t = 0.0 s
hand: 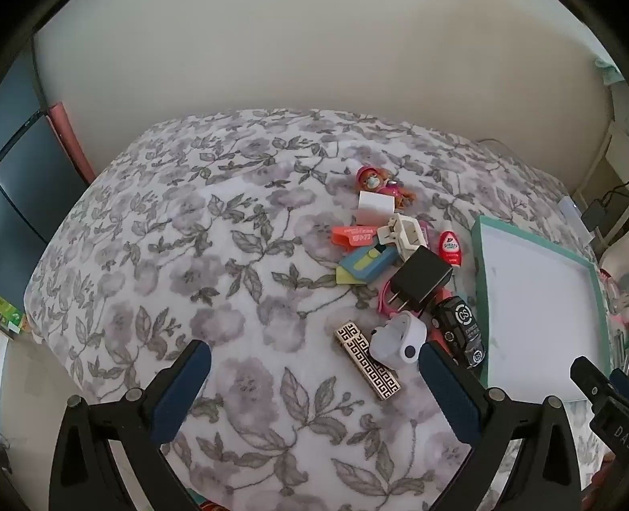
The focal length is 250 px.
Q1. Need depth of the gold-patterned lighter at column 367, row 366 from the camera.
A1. 19.7 centimeters

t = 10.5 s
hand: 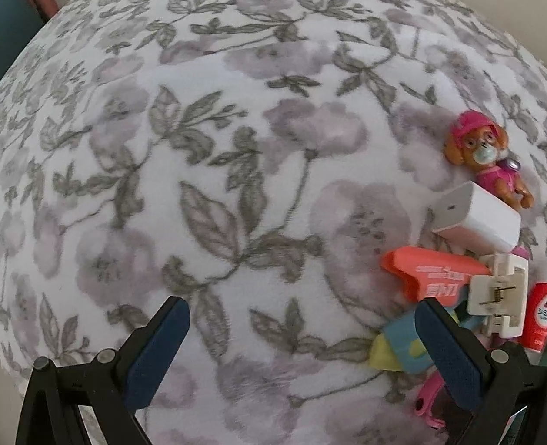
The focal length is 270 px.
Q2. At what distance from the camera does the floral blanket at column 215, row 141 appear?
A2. 16.9 centimeters

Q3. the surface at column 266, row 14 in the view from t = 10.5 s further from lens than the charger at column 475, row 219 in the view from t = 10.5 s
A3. yes

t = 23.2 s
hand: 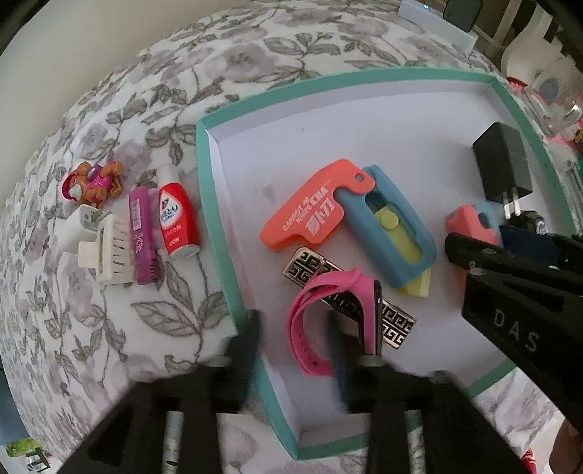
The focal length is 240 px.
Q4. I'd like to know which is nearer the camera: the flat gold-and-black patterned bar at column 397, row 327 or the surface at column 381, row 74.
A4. the flat gold-and-black patterned bar at column 397, row 327

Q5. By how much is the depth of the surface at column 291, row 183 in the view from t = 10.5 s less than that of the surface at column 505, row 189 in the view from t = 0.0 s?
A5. 19.2 centimeters

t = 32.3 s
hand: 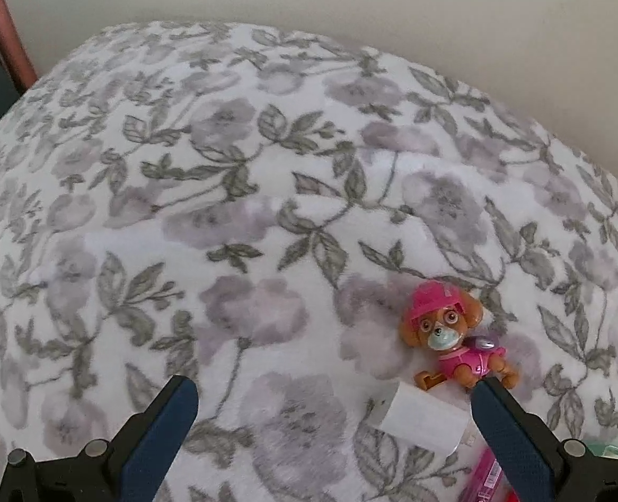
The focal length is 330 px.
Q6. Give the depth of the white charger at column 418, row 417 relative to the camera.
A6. 13.3 centimeters

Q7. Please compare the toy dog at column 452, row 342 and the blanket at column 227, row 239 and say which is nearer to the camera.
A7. the toy dog

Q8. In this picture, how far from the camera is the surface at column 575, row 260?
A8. 20.8 centimeters

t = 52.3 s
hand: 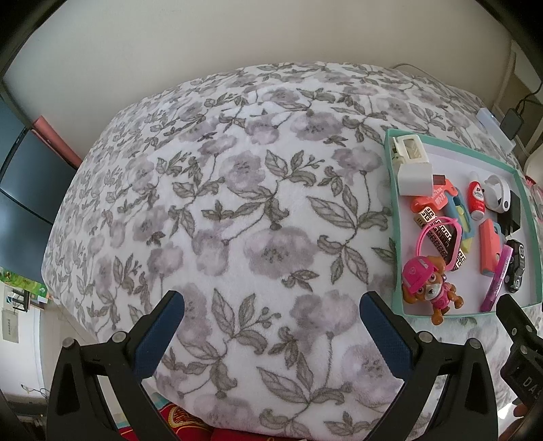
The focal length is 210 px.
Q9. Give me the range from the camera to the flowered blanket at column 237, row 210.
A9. 25.6 centimeters

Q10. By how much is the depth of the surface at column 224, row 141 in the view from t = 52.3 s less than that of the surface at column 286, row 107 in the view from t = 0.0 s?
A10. 24.0 centimeters

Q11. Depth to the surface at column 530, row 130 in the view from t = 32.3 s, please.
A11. 27.6 centimeters

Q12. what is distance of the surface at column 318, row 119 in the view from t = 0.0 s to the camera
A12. 48.8 centimeters

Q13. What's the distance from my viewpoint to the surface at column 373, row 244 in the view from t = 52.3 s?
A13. 20.6 centimeters

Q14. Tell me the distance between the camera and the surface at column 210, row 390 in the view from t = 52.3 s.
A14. 17.4 centimeters

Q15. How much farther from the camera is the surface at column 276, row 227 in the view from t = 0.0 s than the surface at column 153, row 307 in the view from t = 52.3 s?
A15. 8.3 centimeters

